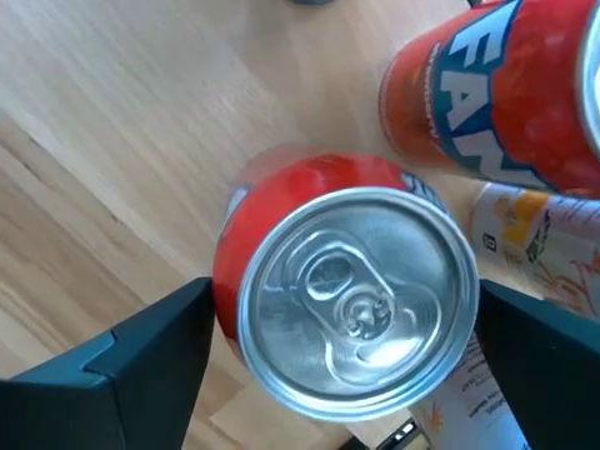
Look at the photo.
(1) Roughly how far is the point at <320, 94> from the point at <341, 296> in the actual scene?
a) 0.253 m
b) 0.131 m
c) 0.491 m
d) 0.068 m
Solution: b
(2) Roughly how far is the point at <365, 198> from the point at <450, 79> in the actual scene?
a) 0.037 m
b) 0.063 m
c) 0.105 m
Solution: b
(3) Roughly how far is the point at <95, 175> from the point at <123, 399> in the actual scene?
a) 0.074 m
b) 0.153 m
Solution: b
(4) Is it the point at <123, 399> or the point at <345, 29> that's farther from the camera?
a) the point at <123, 399>
b) the point at <345, 29>
Solution: b
(5) What's the distance from my viewpoint to the point at <365, 198>?
a) 0.054 m
b) 0.086 m
Solution: b
(6) Tell me the distance between the camera and the point at <95, 175>.
a) 0.097 m
b) 0.191 m
Solution: b
(7) whether the point at <320, 94> is farther from the viewer than the point at <341, 296>
a) No
b) Yes
Solution: b
